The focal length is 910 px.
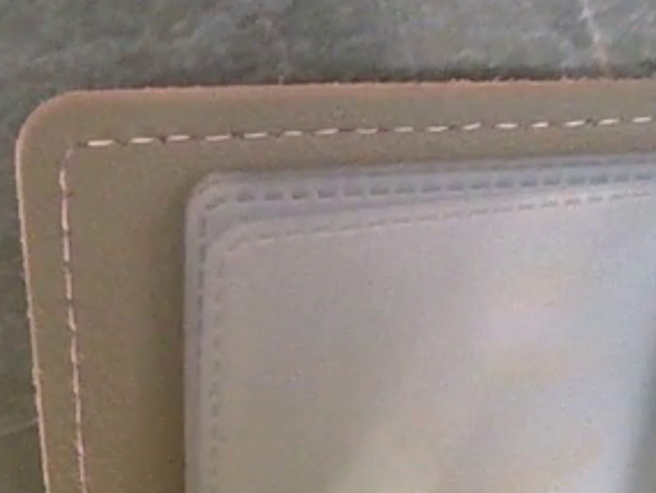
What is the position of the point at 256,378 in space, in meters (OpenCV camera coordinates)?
(-0.006, 0.012, 0.080)

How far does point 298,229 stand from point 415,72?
0.055ft

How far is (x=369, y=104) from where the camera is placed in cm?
8.0

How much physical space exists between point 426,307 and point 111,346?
2.8 centimetres

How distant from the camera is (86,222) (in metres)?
0.077

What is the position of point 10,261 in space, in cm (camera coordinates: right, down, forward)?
(-2.8, 0.1, 7.8)

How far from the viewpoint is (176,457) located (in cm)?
8.3

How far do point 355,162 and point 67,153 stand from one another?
2.5 cm

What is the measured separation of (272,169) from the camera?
0.079 metres

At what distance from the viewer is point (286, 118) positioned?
0.257 ft

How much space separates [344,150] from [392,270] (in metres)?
0.011

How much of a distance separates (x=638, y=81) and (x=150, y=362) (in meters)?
0.050

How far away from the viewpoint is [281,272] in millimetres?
79

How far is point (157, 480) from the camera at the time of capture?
0.272ft

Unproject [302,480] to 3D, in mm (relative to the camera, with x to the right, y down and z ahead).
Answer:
(-2, 22, 84)

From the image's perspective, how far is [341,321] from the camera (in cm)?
8.1

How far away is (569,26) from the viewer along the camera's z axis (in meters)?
0.082
